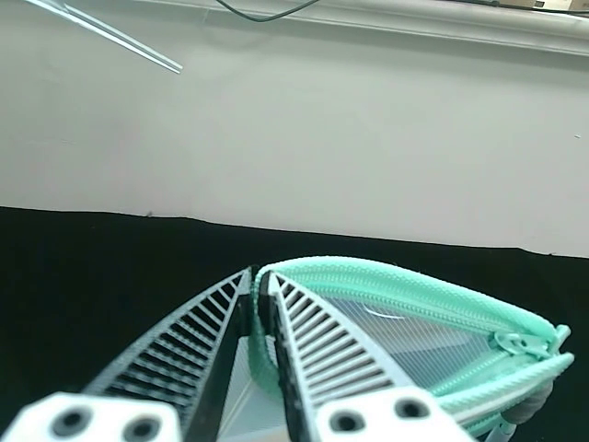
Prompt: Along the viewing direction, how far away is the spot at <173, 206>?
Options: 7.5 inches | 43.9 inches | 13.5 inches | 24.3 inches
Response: 24.3 inches

